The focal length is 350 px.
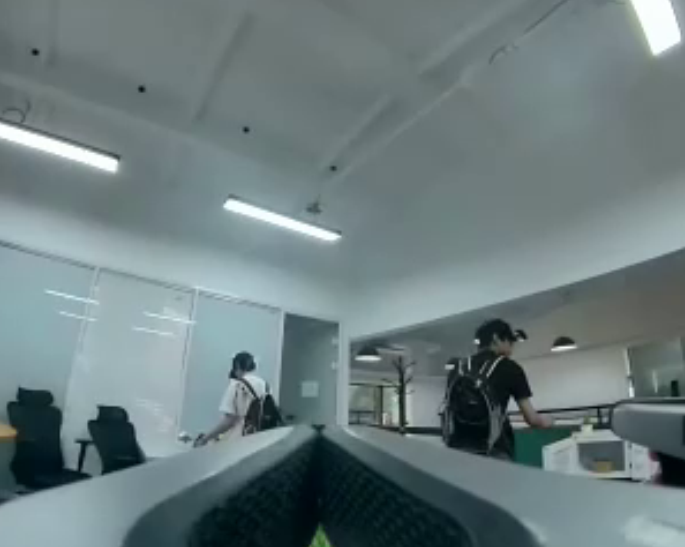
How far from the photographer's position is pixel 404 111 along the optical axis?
3.130 metres

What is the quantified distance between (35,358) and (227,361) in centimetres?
206.6

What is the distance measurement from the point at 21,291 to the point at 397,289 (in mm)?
4285

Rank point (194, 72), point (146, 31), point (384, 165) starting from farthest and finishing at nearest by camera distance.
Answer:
point (384, 165) > point (194, 72) > point (146, 31)

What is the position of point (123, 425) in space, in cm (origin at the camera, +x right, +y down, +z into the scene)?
(-205.6, 146.4, 279.9)

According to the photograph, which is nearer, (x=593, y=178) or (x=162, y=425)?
(x=593, y=178)

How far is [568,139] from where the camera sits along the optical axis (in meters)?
2.914

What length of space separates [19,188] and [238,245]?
8.917 feet

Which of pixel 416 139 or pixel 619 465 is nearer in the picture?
pixel 619 465

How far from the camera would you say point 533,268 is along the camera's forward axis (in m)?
3.041

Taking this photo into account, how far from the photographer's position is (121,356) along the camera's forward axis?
3201mm

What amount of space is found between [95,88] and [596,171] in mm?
4666

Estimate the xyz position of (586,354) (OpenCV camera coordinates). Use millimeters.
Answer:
(5522, 1844, 6912)

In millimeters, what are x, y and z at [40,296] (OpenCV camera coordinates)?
(-3041, 256, 2810)

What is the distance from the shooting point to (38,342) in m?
2.700

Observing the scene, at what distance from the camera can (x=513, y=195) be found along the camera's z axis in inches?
131.35

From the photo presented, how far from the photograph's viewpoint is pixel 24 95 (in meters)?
2.430

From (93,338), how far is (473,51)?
445.2 centimetres

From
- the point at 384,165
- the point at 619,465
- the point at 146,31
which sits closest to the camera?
the point at 619,465

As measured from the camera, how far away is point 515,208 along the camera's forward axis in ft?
10.824

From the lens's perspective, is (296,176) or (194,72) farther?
(296,176)

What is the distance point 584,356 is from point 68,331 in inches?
364.36

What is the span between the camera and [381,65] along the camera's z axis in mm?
2648
